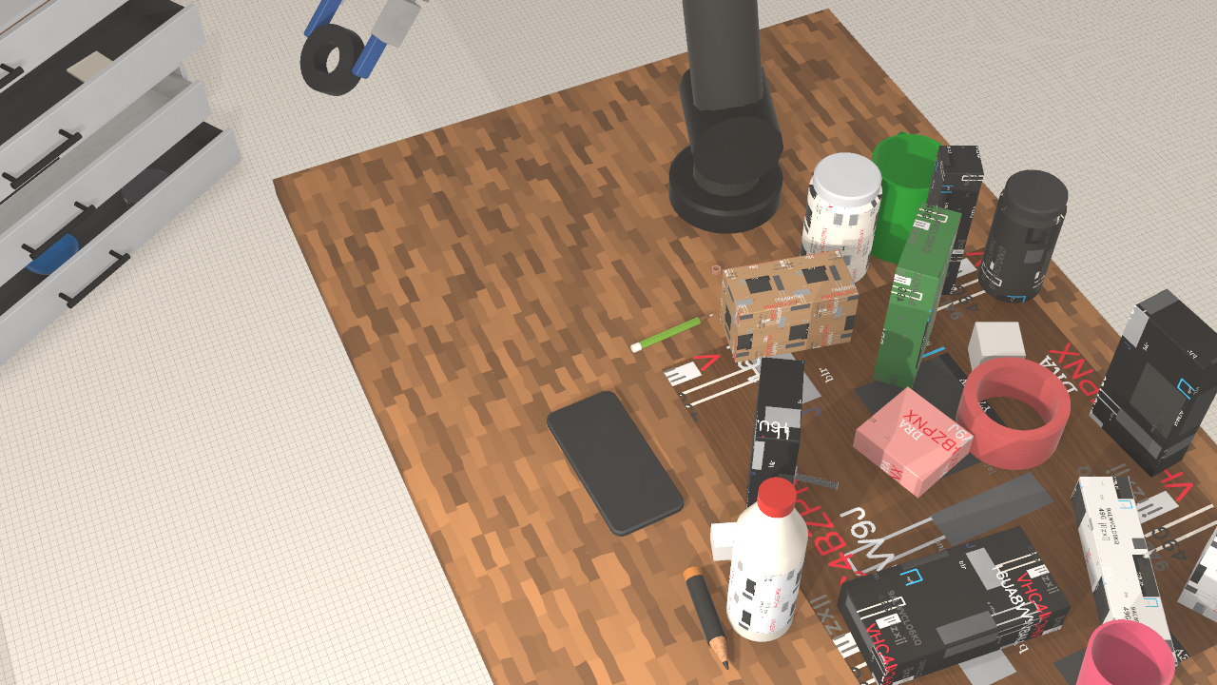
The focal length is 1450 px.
<question>The bolt @ (815, 480) — depth? Roughly is fine.</question>
<answer>Approximately 1.4m.</answer>
<question>Work out how far the bottle @ (766, 563) is from the camera's viewpoint. Roughly is fine.</question>
<answer>That's 1.2m.</answer>
<question>Is the camera closer to the point at (340, 34) than to the point at (929, 108)?</question>
<answer>yes</answer>
<question>Report the depth value at the pencil @ (668, 333). Roughly is fine.</question>
<answer>Approximately 1.5m.</answer>
<question>Order the point at (351, 14) and the point at (403, 680) by distance to the camera: which is closest?</question>
<answer>Pretty sure it's the point at (403, 680).</answer>
<question>how far is the bolt @ (815, 480) from the bottle @ (766, 563) in real life
Roughly is fine.</question>
<answer>Estimated: 0.2m.</answer>
<question>Is it the point at (283, 232) or the point at (311, 480) that's farther from the camera?</question>
<answer>The point at (283, 232) is further.</answer>
